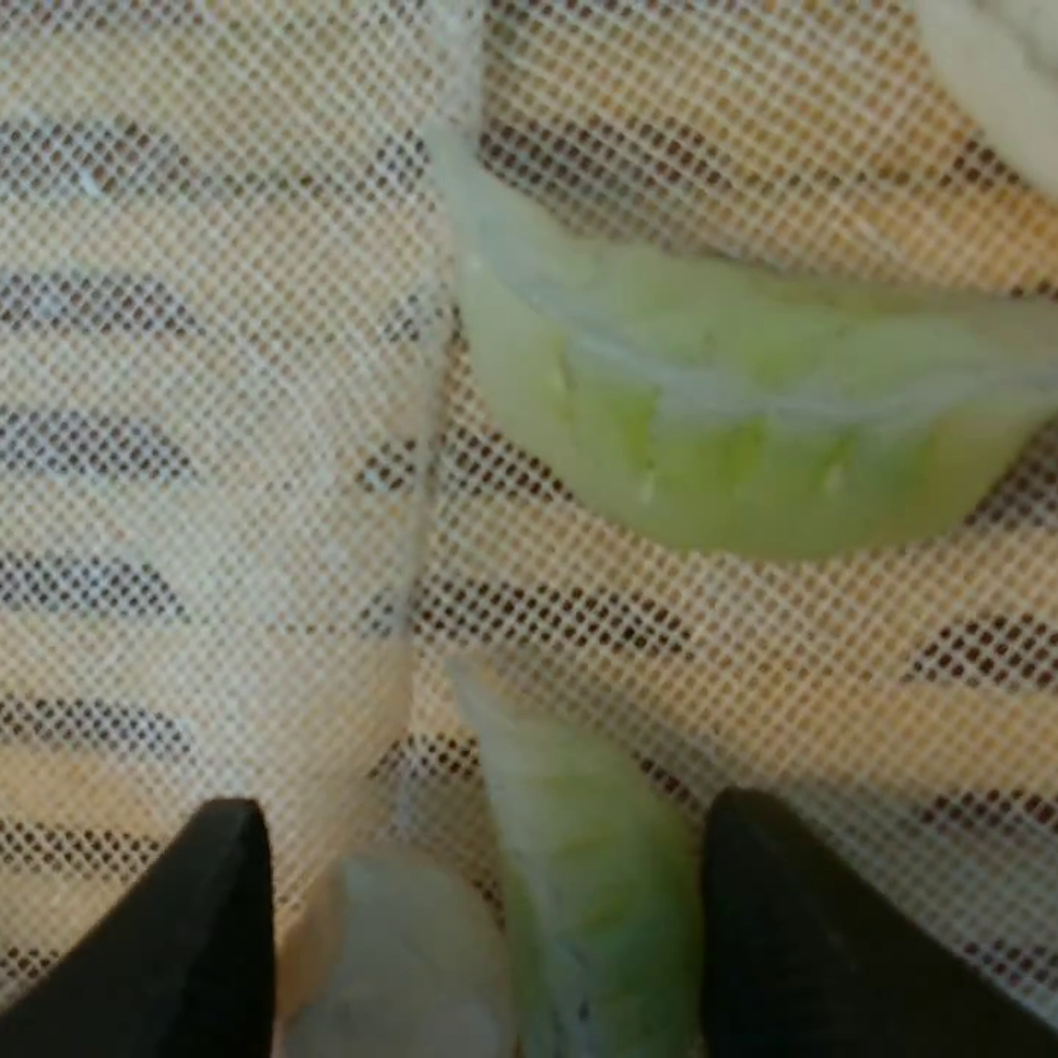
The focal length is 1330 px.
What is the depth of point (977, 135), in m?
0.10
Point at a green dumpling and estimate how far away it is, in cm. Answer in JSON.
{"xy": [594, 879], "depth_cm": 10.9}
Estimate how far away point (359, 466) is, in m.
0.12
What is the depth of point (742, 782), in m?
0.12
